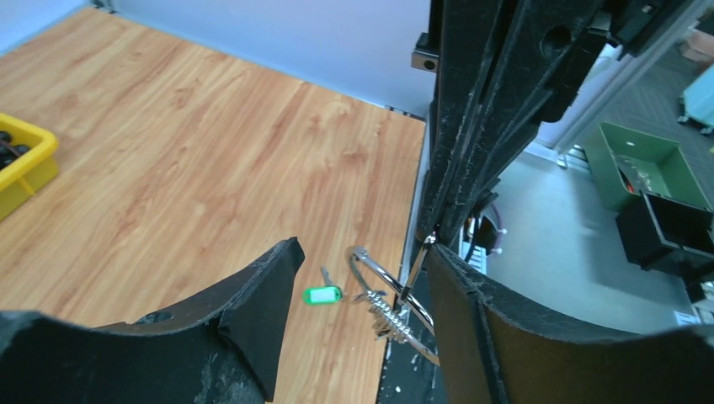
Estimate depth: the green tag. approx. 0.473 m
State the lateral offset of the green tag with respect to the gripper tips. 0.047 m left
